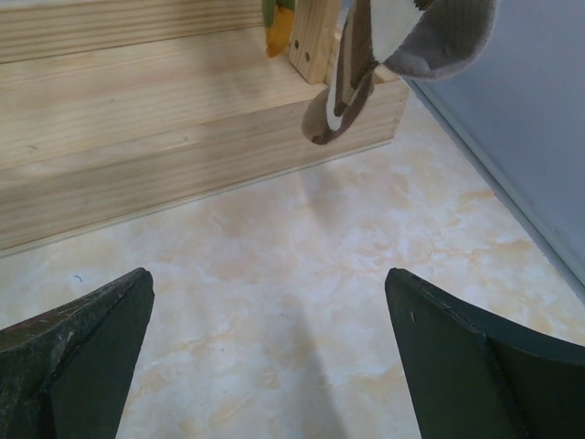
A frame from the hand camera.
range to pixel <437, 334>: 105 mm
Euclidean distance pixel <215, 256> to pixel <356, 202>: 113 mm
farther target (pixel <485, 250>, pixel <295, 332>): Pixel <485, 250>
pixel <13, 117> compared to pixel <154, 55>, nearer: Pixel <13, 117>
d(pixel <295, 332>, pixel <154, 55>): 312 mm
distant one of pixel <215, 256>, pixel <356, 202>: Pixel <356, 202>
